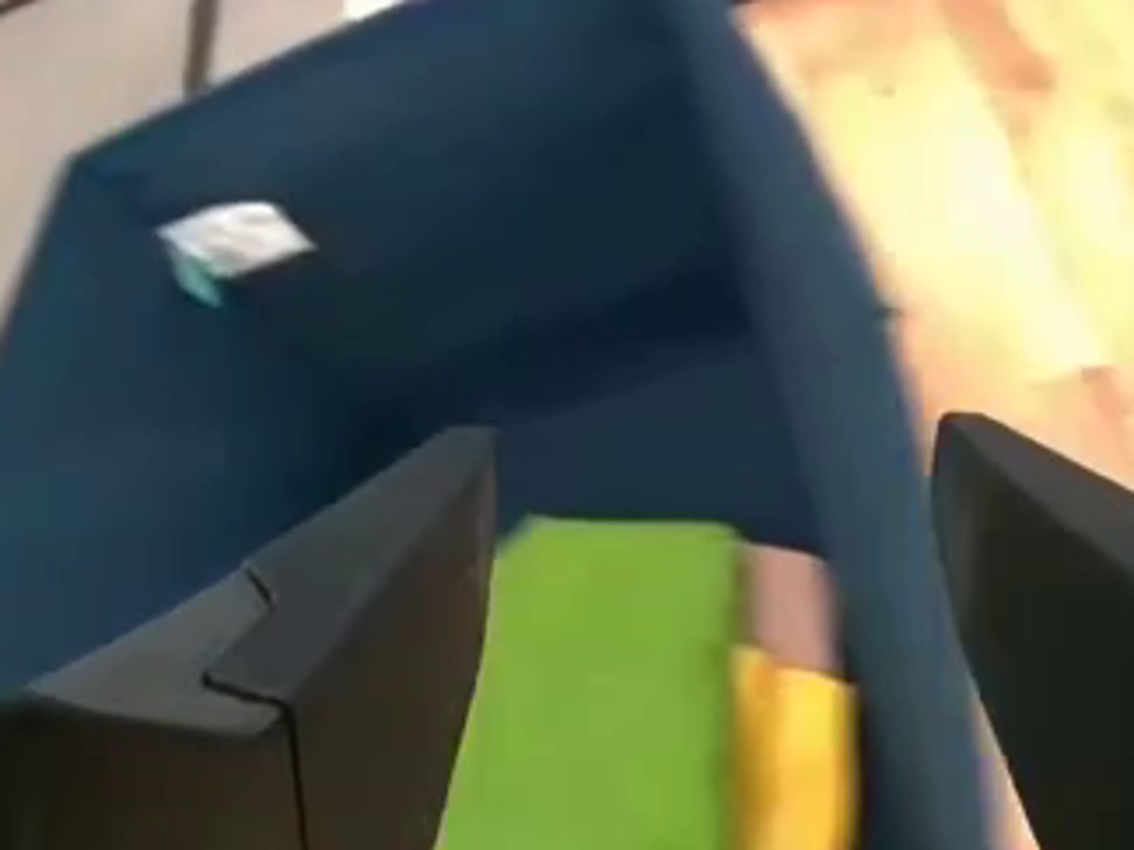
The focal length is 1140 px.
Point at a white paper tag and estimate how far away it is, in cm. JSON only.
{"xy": [232, 236], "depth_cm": 51.3}
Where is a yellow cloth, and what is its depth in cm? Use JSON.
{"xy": [792, 701], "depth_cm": 45.4}
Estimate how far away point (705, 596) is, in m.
0.467
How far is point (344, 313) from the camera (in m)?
0.562
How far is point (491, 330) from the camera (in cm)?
59.2
